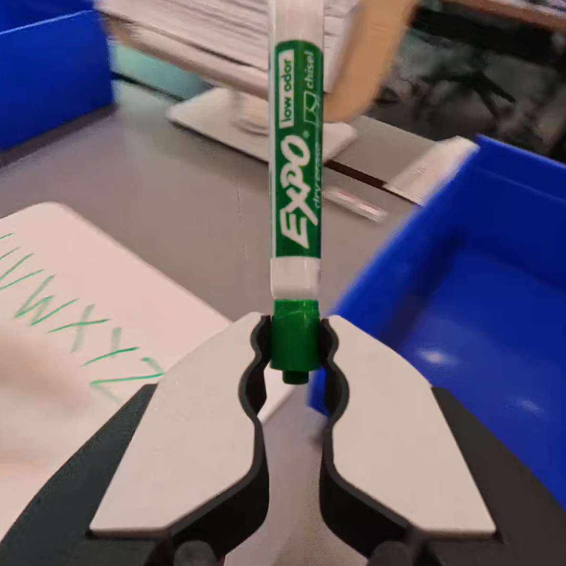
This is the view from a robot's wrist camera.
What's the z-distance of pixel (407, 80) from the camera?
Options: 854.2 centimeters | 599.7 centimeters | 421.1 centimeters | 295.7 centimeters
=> 295.7 centimeters
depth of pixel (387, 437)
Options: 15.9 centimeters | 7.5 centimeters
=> 7.5 centimeters
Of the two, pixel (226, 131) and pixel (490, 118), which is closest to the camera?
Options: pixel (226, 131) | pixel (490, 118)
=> pixel (226, 131)
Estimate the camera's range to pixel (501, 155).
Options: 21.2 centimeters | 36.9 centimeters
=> 36.9 centimeters
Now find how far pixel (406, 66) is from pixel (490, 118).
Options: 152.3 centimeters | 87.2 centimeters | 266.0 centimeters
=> 87.2 centimeters
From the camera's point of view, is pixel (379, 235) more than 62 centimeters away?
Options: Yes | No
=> No
